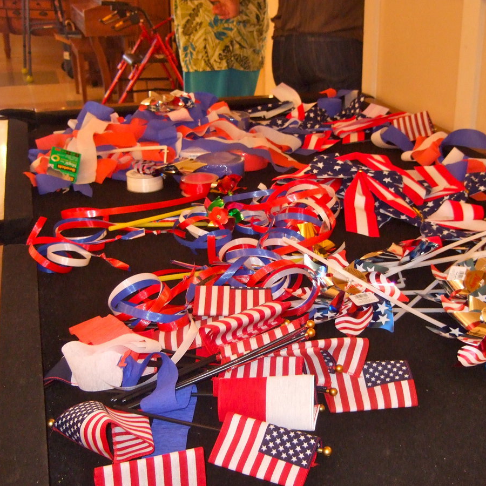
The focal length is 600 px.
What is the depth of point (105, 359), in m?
0.86
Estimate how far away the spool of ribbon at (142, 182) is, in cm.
162.5
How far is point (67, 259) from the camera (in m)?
1.23
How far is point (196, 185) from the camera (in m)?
1.57
